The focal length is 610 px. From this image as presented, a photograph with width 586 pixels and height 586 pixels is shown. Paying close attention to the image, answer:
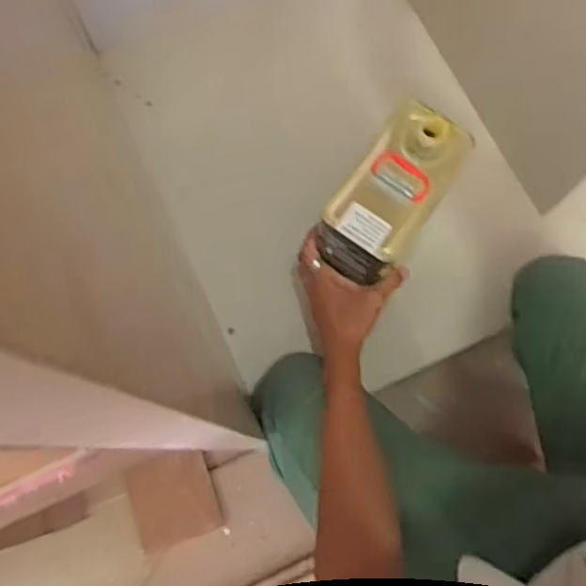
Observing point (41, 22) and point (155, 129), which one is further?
point (155, 129)

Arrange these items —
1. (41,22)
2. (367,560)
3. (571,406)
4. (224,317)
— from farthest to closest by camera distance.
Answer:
1. (224,317)
2. (41,22)
3. (571,406)
4. (367,560)

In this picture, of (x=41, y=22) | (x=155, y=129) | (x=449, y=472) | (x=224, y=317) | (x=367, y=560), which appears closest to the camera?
(x=367, y=560)

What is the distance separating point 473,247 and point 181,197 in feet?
1.578

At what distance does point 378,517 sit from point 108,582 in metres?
0.506

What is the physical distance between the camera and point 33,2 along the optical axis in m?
0.766

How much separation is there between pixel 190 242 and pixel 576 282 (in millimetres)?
613

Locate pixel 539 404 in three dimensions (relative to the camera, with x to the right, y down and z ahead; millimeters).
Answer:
(281, 127, 697)

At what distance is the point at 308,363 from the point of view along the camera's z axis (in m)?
0.690

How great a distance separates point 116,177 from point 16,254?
0.703ft

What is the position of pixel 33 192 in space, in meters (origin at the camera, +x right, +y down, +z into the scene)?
(-0.265, -0.102, 0.623)

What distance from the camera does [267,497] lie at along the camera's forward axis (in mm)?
845

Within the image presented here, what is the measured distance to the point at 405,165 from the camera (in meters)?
0.616

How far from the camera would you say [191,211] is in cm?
103.5

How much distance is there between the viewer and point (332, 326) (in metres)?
0.667

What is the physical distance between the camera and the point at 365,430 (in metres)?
0.595

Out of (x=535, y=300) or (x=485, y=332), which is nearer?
(x=535, y=300)

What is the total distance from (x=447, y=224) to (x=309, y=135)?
13.91 inches

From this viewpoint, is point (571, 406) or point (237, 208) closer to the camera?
point (571, 406)

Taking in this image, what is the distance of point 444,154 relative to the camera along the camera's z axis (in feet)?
2.014

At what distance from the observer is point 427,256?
32.20 inches

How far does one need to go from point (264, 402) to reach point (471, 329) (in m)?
0.332

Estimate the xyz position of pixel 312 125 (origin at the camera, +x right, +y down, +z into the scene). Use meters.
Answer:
(0.034, -0.292, 1.065)
